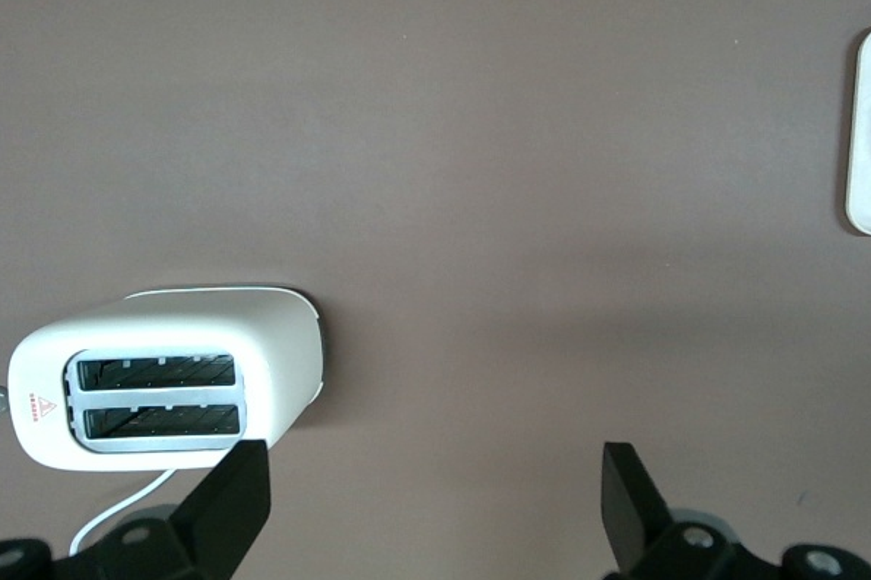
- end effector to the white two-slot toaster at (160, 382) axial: 30.3 cm.
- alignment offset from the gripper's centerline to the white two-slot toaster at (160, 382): Left 25.1 cm, down 6.6 cm.
